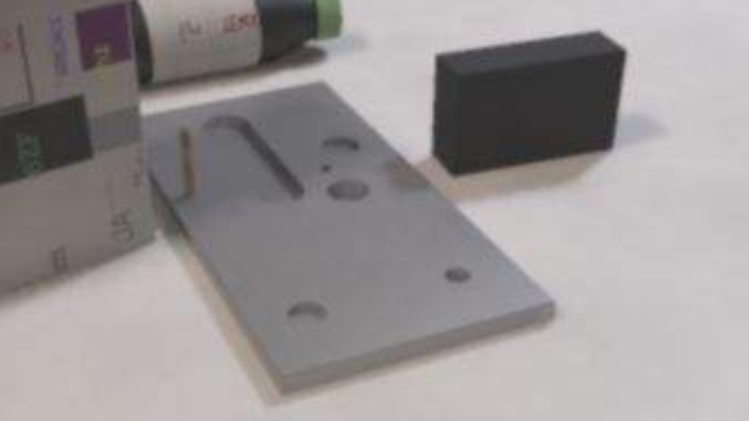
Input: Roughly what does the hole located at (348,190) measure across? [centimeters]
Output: 1.9 cm
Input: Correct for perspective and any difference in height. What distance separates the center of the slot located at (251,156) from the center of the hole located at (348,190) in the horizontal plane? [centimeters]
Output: 5.4 cm
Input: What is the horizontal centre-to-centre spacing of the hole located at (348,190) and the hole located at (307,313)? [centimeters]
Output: 9.0 cm
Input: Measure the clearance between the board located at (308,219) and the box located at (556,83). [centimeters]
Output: 1.7 cm
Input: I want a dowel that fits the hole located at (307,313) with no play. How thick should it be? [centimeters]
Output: 1.4 cm
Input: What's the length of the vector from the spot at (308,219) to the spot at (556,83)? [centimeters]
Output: 12.8 cm
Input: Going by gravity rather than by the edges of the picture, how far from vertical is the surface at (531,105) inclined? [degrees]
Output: 0 degrees
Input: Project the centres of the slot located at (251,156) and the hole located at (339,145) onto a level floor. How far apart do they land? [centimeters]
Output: 4.1 cm
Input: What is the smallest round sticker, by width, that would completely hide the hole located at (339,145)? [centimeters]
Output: 1.8 cm
